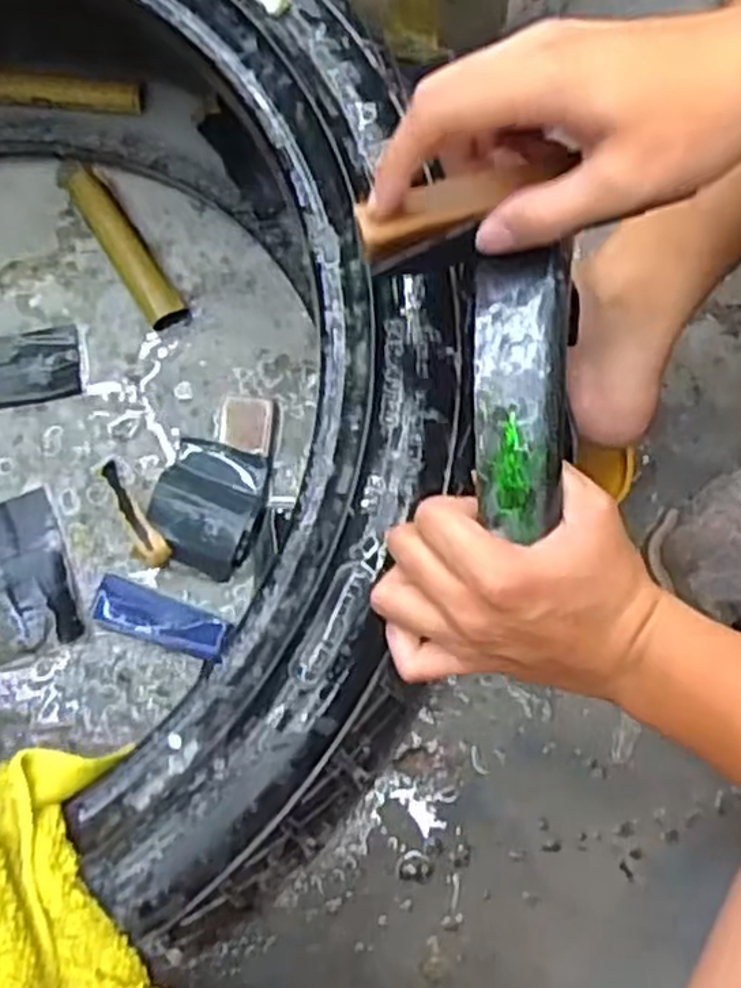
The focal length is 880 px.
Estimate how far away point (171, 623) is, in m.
0.619
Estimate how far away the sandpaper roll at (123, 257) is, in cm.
68.4
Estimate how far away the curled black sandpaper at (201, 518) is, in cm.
63.8
